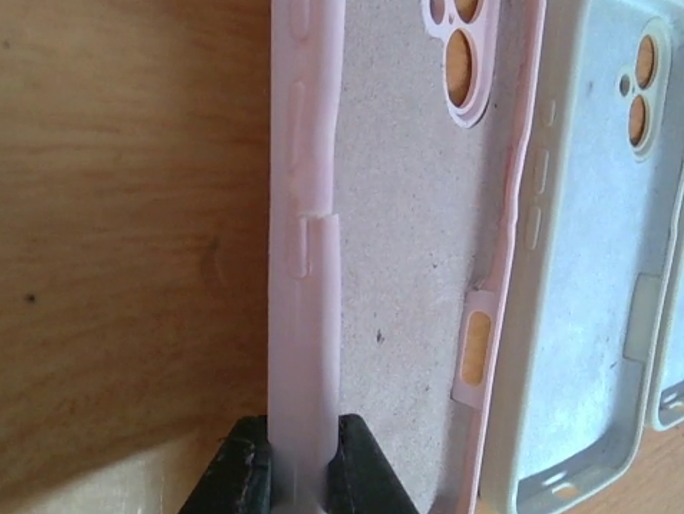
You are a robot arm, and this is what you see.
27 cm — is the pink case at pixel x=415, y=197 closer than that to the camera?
yep
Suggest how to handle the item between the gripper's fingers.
Hold it gently, since its edge looks torn.
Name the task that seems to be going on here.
Gripping or picking up a phone case.
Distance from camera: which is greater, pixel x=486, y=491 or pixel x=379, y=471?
pixel x=486, y=491
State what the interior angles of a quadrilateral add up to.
The interior angles of a quadrilateral add up to 360 degrees.
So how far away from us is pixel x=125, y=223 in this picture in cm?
8.5 cm
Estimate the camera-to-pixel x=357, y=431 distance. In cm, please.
8.6 cm
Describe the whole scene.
Several phone cases lie side by side on a brown wooden surface. The nearest is pink with a split along its side, and dark gripper fingers are around its edge. To its right is a pale case, with part of another at the edge of the view.
